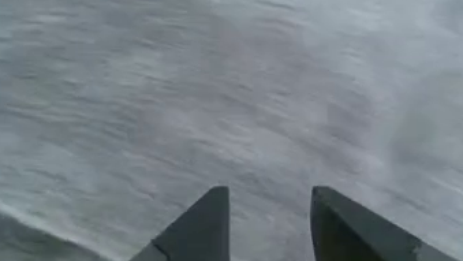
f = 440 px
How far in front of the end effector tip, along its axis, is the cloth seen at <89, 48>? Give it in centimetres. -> Approx. 7.9cm
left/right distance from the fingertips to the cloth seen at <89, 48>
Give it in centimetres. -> 6.8cm left
